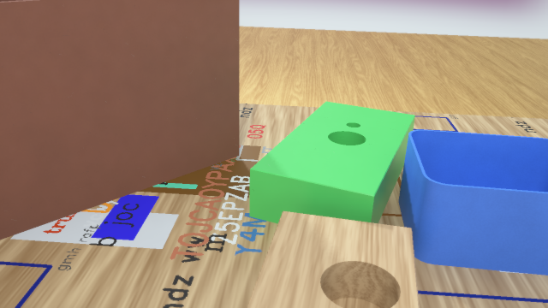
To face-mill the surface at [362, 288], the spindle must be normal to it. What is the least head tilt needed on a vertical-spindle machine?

approximately 90 deg

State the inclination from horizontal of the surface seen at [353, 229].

approximately 0 deg

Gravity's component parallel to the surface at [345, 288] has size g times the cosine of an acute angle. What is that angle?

approximately 0 deg

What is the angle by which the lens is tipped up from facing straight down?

approximately 66 deg

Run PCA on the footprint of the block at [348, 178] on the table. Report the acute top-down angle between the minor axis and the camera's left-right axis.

approximately 23 deg

